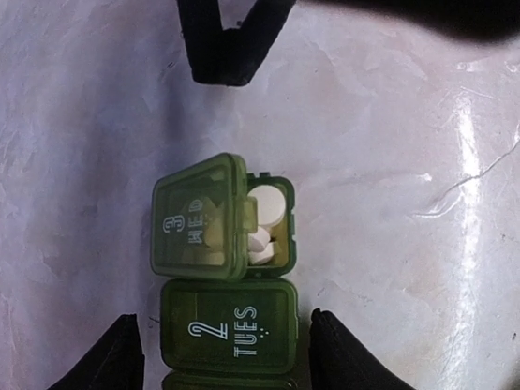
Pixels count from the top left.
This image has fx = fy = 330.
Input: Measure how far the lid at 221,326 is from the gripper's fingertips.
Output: 0.012 m.
